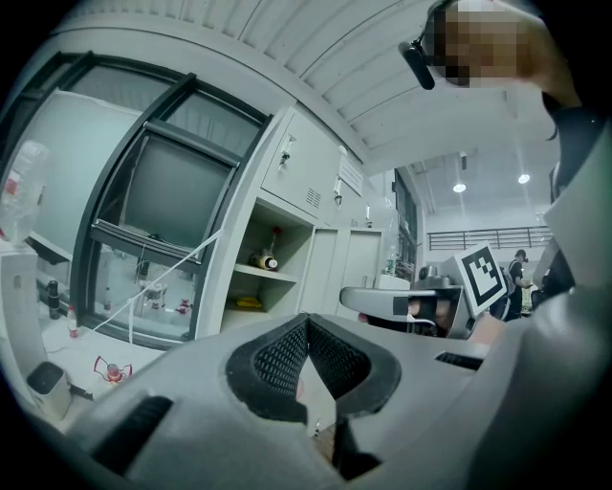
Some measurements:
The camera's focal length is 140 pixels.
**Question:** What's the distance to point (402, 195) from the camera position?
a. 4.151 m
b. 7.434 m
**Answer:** a

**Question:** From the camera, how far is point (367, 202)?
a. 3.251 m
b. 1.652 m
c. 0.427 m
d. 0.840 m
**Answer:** d

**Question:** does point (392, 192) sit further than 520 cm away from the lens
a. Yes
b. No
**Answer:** b

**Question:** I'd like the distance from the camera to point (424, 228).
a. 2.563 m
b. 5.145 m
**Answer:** b

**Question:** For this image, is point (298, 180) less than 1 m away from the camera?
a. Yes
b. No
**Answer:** a

